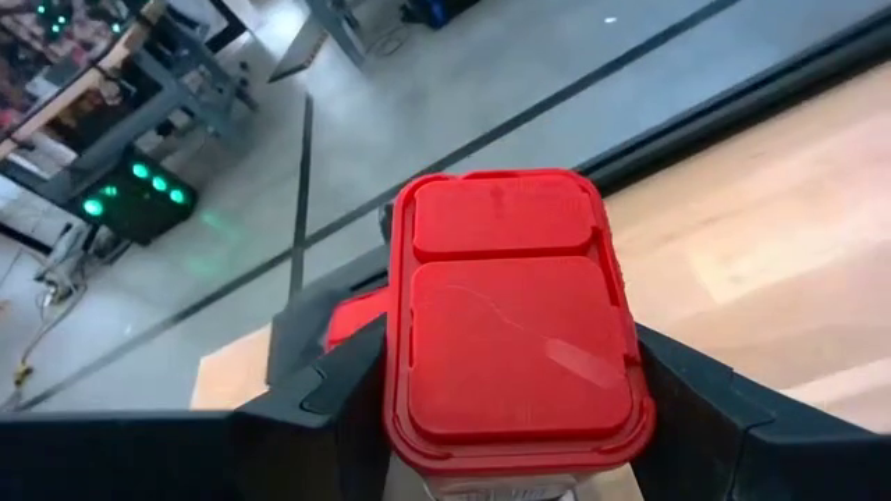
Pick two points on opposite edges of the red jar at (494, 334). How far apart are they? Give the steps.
Real span ≈ 4.7 cm
Edge pixels: (387, 338), (635, 330)
Span in pixels = √((635 - 387)² + (338 - 330)²) = 248 px
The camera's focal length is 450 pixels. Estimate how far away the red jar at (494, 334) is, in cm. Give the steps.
Distance from the camera = focal length · real span / span in pixels = 450 · 4.7 / 248 = 8.5 cm
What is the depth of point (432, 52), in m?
2.502
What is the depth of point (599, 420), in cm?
7.4
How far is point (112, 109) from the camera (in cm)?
292.0
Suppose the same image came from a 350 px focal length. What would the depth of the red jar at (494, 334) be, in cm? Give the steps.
Distance from the camera = focal length · real span / span in pixels = 350 · 4.7 / 248 = 6.6 cm
